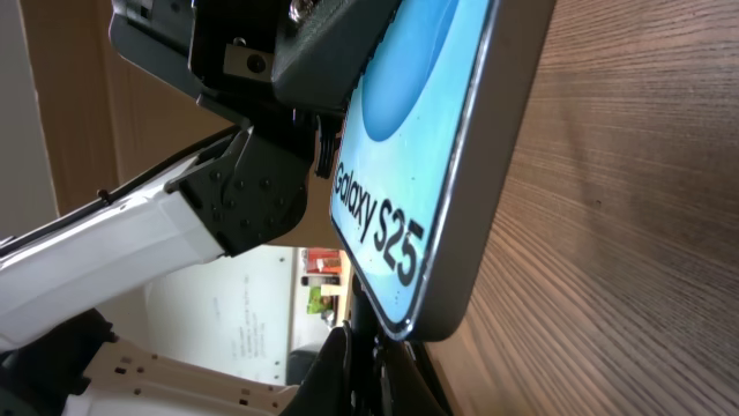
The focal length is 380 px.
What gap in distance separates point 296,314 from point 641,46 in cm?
255.0

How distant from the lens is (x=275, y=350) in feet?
8.642

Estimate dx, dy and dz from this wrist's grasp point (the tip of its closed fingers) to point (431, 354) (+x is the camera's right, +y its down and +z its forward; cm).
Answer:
(8.5, 15.5, 38.8)

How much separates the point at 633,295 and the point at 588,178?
0.244 ft

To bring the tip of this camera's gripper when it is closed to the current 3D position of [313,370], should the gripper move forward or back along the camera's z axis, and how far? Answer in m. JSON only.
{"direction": "back", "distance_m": 0.026}

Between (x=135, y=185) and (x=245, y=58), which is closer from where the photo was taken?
(x=245, y=58)

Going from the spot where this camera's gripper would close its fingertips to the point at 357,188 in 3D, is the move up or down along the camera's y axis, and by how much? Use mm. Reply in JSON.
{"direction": "up", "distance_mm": 39}

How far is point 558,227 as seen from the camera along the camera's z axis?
258mm

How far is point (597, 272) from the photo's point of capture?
0.220m

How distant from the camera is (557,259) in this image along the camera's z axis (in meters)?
0.257

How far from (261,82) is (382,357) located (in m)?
0.092

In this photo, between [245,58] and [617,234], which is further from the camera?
[617,234]

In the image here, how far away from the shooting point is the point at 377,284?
0.202 ft

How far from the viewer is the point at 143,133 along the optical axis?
0.810 m

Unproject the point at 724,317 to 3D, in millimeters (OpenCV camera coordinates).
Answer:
(148, 45, 153)

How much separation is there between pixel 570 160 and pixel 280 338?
2.641 meters

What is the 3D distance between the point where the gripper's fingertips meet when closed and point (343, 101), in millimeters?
65

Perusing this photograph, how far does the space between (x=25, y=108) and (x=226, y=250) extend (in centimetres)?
206.7

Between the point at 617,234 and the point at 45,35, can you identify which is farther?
the point at 45,35

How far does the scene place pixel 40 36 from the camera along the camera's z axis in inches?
29.33

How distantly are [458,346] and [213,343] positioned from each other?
2635 mm

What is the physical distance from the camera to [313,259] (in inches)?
91.83

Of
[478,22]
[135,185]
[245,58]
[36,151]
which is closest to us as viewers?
[478,22]

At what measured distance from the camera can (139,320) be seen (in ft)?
8.216

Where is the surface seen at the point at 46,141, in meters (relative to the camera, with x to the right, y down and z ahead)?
(-0.697, -0.143, 0.809)

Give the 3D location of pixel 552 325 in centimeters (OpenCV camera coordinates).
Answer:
(12.8, 8.1, 25.6)

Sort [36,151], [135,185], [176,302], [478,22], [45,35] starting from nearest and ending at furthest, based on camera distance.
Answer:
[478,22]
[135,185]
[45,35]
[36,151]
[176,302]
